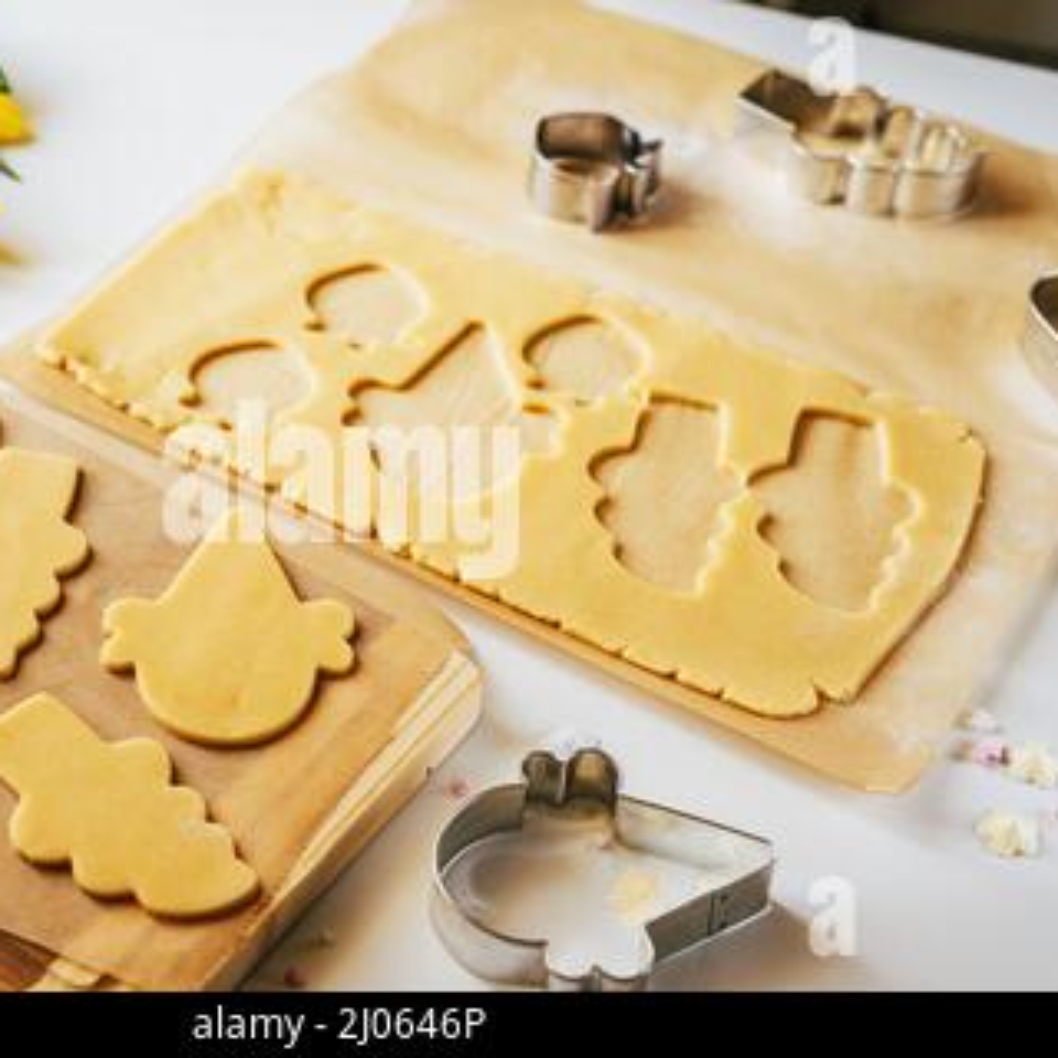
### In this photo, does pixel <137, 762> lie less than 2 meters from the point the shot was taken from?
yes

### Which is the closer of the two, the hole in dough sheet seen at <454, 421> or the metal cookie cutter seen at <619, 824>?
Closer: the metal cookie cutter

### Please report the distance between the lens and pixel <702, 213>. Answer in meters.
Roughly 1.171 meters from the viewpoint.

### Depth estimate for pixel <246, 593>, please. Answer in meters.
It's roughly 0.973 meters from the lens.

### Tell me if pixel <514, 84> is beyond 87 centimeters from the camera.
yes

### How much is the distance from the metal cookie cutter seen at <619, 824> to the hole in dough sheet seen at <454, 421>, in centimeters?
The distance is about 19.6 centimeters.

